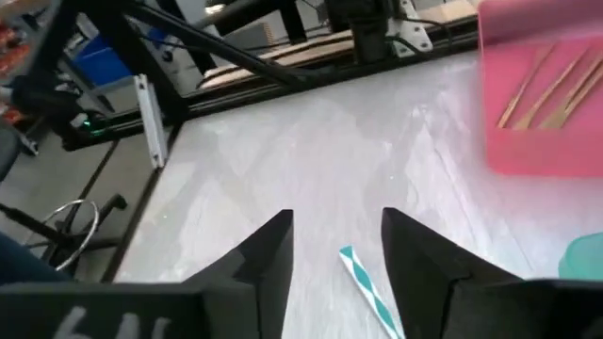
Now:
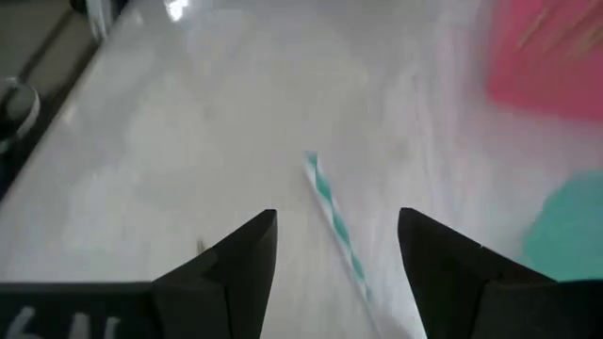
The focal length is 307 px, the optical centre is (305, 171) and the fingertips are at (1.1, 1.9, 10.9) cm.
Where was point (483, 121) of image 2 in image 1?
[495, 190]
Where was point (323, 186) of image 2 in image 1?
[361, 275]
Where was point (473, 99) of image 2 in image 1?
[481, 173]
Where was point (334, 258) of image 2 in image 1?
out of view
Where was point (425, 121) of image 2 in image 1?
[441, 195]
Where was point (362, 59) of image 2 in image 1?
[374, 144]
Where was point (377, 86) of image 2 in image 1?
[392, 167]
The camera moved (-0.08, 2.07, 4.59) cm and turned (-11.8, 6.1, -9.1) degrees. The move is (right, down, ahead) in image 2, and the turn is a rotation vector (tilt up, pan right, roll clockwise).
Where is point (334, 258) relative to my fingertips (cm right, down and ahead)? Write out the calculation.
Match in image 1: out of view, so can't triangulate
Depth ≈ 22.5 cm
Right of the camera = (x − centre x) × depth ÷ focal length = (334 − 305) × 22.5 ÷ 307 = 2.1 cm
Down from the camera = (y − centre y) × depth ÷ focal length = (258 − 171) × 22.5 ÷ 307 = 6.4 cm
From the fingertips = (right, down, depth) − fingertips = (2.1, 6.4, 22.5) − (1.1, 1.9, 10.9) = (1.0, 4.5, 11.6) cm
Between the fingers? no
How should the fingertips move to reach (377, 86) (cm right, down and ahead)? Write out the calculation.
Match in image 1: (392, 167)
Lens distortion: small
Corrected for the turn = (392, 167) rotated by (11.8, -6.1, 9.1) degrees = (364, 115)
Shift in y = 115 − 86 = 29 px
Pixels from centre = 115 − 171 = -56 px
Depth = (focal length × move down − pixels from centre × move ahead) ÷ shift = (307 × 2.07 − (-56) × 4.59) ÷ 29 = (635.49 − (-257.04)) ÷ 29 = 892.53 ÷ 29 = 30.8 cm
Right of the camera = (x − centre x) × depth ÷ focal length = (377 − 305) × 30.8 ÷ 307 = 7.2 cm
Down from the camera = (y − centre y) × depth ÷ focal length = (86 − 171) × 30.8 ÷ 307 = -8.5 cm
From the fingertips = (right, down, depth) − fingertips = (7.2, -8.5, 30.8) − (1.1, 1.9, 10.9) = (6.1, -10.4, 19.9) cm
Between the fingers? no
